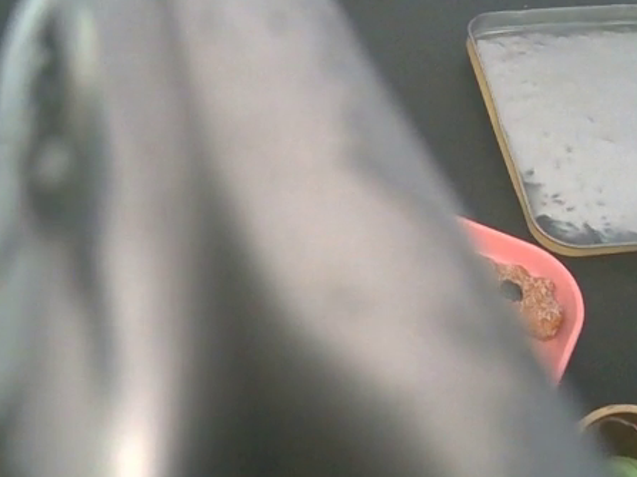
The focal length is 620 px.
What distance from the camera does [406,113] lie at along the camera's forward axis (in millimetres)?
377

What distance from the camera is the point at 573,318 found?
273 mm

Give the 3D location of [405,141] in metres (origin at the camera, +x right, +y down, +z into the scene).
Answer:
(0.048, -0.054, 0.356)

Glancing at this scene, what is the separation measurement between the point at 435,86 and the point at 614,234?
142 mm

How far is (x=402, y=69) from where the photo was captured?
0.40m

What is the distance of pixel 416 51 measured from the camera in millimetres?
414

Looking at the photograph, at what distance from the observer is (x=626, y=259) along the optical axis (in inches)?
12.07

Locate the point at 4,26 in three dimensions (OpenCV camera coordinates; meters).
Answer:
(-0.237, -0.161, 0.453)

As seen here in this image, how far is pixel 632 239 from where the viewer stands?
309 millimetres

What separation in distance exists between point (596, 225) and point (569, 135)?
0.06m

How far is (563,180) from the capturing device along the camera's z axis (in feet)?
1.09

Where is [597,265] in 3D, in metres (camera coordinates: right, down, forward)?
(0.132, 0.013, 0.304)

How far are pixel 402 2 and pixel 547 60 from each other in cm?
11.5

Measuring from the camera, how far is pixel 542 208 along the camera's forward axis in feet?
1.06

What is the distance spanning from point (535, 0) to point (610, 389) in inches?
11.52

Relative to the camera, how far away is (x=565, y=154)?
34.3 cm
